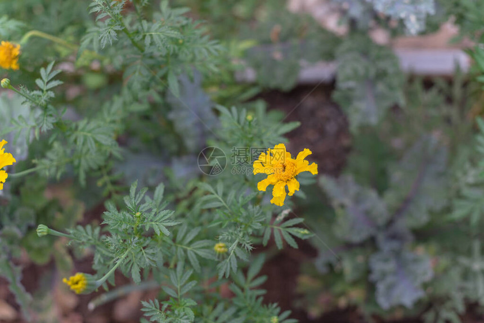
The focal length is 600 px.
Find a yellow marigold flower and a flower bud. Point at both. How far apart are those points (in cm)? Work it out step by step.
Yellow marigold flower: pixel (282, 171), depth: about 46.7 cm
Flower bud: pixel (81, 283), depth: about 46.5 cm
Difference in the image plane: about 17.8 cm
Depth difference = 46.7 - 46.5 = 0.2 cm
Straight-line distance = sqrt(difference in the image plane^2 + depth difference^2) = sqrt(17.8^2 + 0.2^2) = 17.8 cm
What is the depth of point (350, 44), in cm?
69.1
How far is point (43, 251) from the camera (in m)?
0.622
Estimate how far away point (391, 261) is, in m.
0.686
